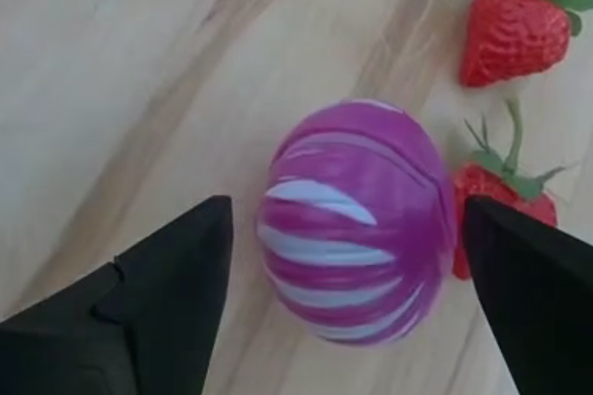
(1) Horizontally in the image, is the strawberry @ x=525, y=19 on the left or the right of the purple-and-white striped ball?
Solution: right
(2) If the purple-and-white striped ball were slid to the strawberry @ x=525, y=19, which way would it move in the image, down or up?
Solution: up
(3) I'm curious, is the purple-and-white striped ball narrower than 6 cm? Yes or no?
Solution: yes
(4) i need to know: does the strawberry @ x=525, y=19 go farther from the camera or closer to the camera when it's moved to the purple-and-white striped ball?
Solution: closer
